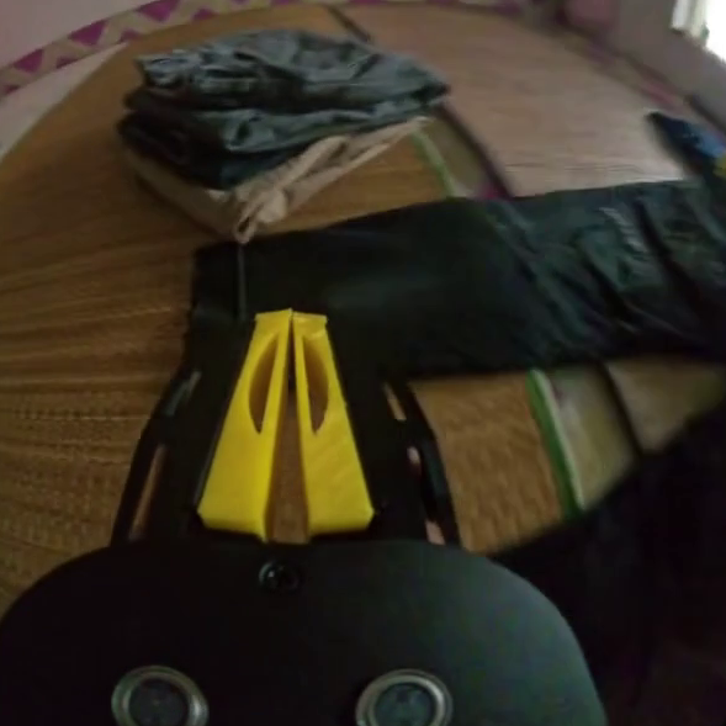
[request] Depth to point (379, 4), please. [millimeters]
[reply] Maybe 1203 mm.
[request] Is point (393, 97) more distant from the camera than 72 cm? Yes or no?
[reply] No.
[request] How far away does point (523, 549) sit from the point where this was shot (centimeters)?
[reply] Close to 27.1 cm.
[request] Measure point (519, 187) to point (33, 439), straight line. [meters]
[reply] roughly 0.737 m
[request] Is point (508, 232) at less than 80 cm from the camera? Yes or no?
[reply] Yes.
